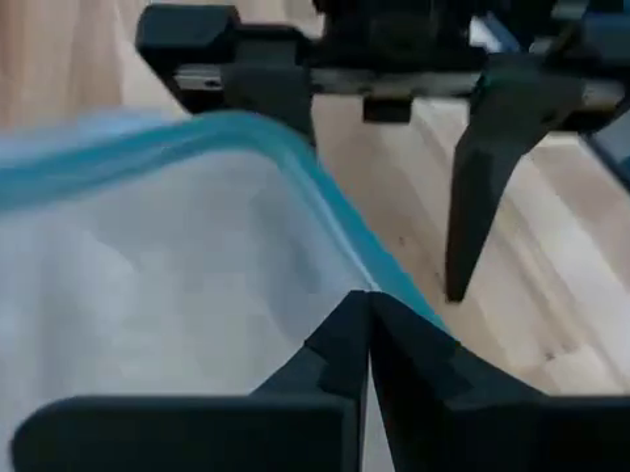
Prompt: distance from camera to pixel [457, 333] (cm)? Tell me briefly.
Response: Roughly 16.4 centimeters from the viewpoint.

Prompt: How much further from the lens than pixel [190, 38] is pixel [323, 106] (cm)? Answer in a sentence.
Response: My estimate is 7.9 centimeters.

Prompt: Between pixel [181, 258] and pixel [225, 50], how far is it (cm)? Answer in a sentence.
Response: That's roughly 8.1 centimeters.

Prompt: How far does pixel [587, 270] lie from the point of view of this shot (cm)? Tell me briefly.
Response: Roughly 19.4 centimeters.

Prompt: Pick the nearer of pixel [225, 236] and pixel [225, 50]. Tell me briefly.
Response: Pixel [225, 50], I think.

